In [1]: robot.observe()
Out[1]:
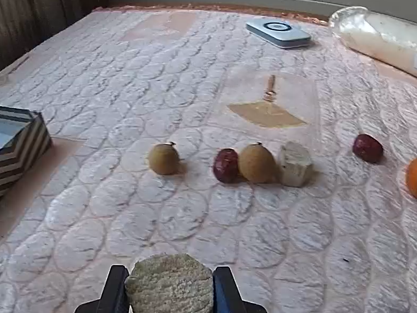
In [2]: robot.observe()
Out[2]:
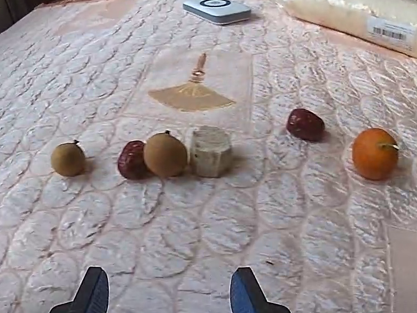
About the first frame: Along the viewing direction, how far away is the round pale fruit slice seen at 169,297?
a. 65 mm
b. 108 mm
b.
